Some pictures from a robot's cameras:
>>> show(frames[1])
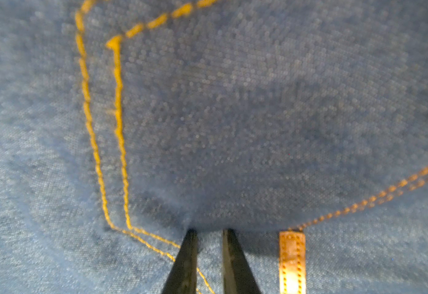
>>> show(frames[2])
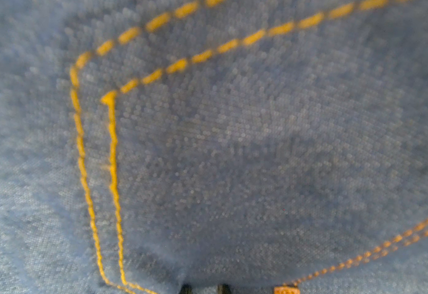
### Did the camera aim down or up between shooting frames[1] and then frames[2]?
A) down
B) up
B

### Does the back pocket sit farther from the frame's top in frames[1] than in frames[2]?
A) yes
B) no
B

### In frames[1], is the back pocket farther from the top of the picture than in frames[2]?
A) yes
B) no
B

